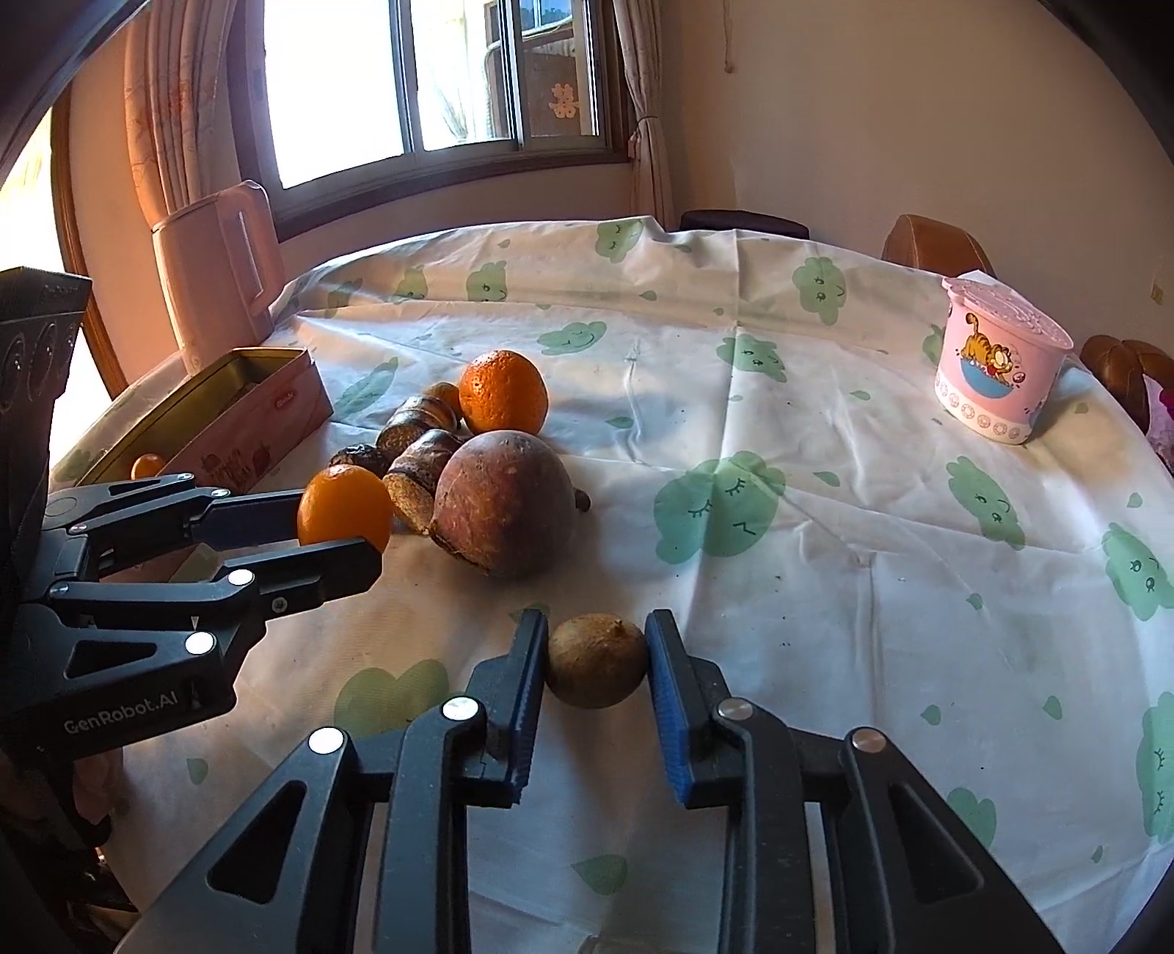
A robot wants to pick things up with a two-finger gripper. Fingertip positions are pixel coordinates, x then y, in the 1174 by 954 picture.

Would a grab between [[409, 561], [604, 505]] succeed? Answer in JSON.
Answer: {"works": true}

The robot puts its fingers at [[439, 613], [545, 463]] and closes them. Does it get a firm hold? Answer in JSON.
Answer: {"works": true}

